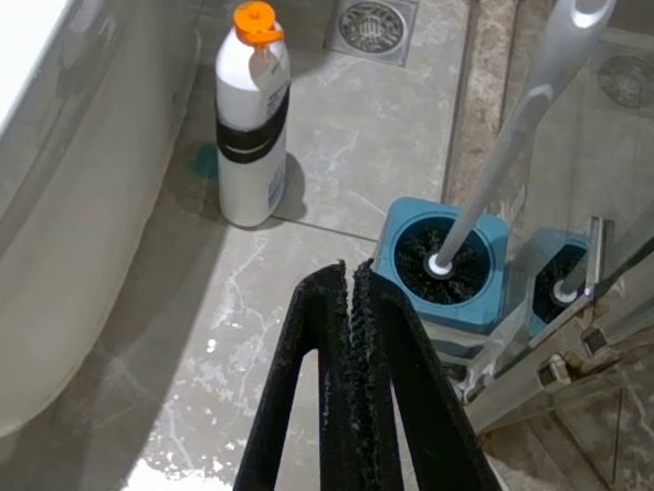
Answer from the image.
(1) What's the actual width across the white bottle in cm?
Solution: The true width of the white bottle is 5.6 cm.
